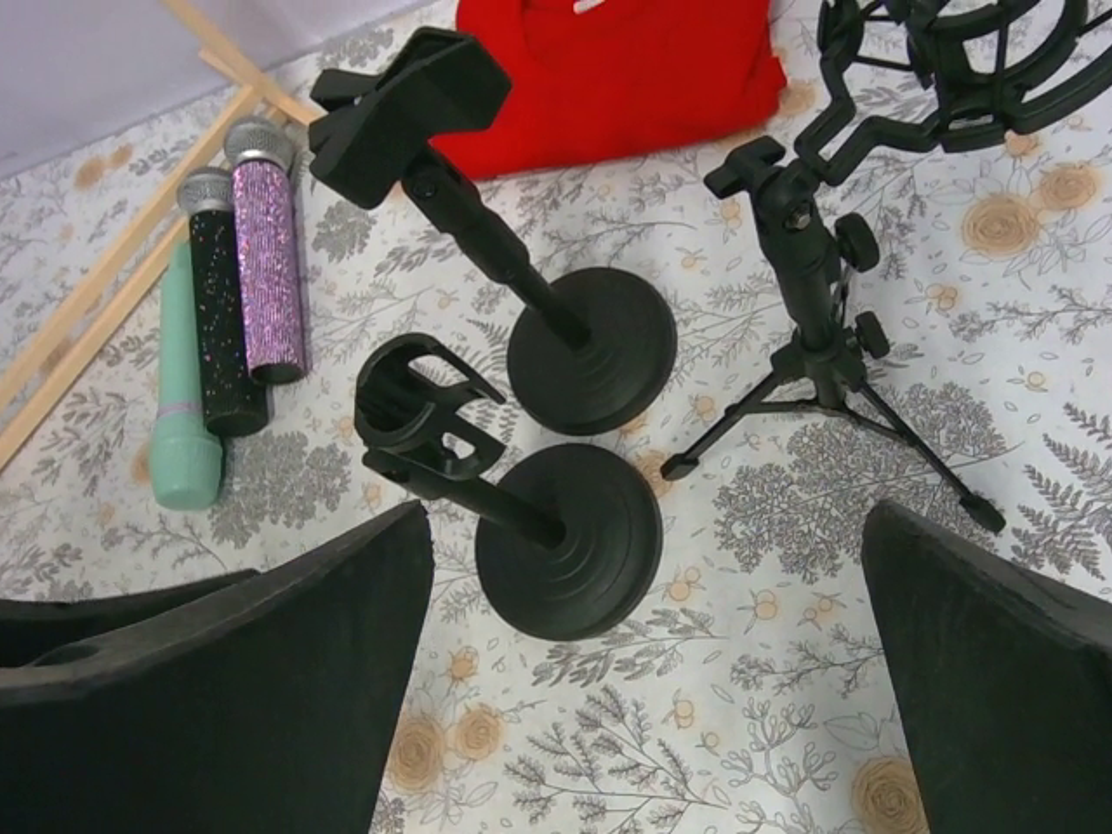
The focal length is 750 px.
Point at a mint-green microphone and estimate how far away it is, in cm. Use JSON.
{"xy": [185, 447], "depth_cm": 50.9}
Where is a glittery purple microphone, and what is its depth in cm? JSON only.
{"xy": [256, 143], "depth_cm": 59.0}
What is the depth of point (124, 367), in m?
0.61
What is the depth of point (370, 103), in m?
0.27
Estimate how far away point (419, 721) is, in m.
0.43
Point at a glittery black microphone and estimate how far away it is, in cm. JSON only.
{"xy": [235, 400], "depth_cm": 51.8}
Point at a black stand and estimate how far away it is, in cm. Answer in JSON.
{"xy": [569, 539], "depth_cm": 41.4}
